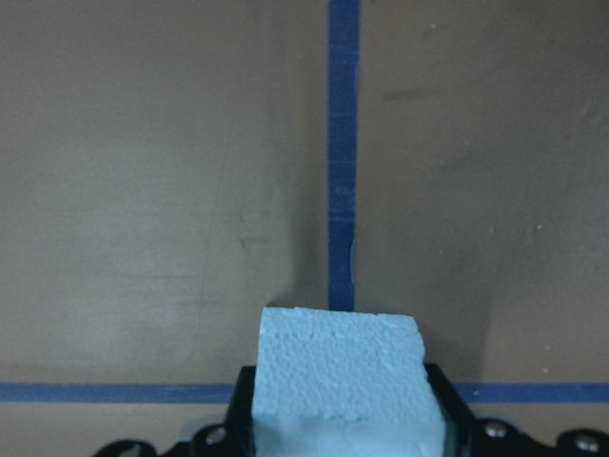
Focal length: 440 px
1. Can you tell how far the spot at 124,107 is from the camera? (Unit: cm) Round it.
about 15 cm
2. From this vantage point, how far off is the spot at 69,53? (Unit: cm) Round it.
about 14 cm
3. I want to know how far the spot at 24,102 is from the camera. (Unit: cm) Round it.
about 15 cm
